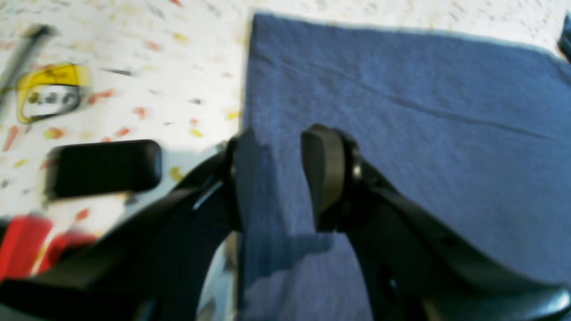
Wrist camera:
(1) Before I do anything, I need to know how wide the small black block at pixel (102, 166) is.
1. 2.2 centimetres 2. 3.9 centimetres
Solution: 2
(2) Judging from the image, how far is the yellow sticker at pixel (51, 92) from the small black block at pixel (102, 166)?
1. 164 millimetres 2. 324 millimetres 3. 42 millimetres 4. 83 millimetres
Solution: 4
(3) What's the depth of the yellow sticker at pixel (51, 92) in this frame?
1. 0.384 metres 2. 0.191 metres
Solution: 2
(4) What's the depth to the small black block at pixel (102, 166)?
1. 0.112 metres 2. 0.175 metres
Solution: 2
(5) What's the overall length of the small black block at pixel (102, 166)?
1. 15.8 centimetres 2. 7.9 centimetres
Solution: 2
